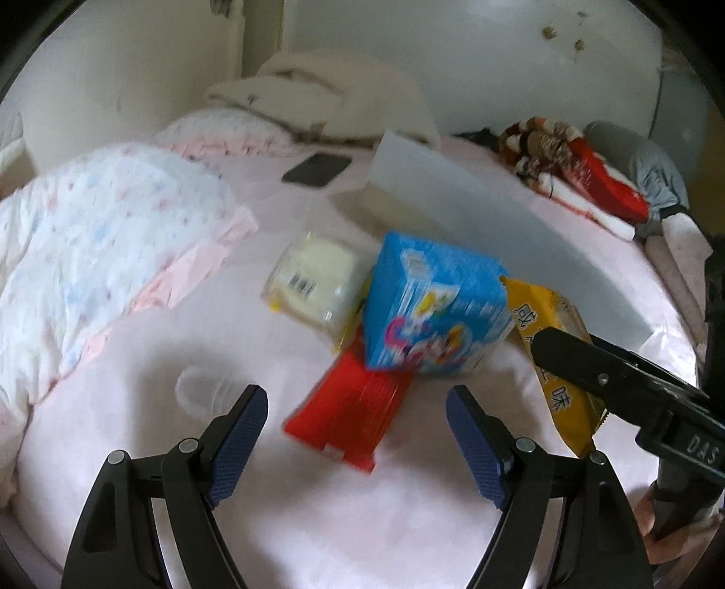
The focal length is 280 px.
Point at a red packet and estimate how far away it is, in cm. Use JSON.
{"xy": [345, 418], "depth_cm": 18.7}
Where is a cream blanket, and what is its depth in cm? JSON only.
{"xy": [328, 94], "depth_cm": 53.9}
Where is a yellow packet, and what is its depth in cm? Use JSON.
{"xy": [590, 412], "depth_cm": 8.6}
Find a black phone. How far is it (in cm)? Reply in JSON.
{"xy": [318, 170], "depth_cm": 47.2}
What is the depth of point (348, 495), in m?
0.158
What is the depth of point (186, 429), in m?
0.169
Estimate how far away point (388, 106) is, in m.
0.561
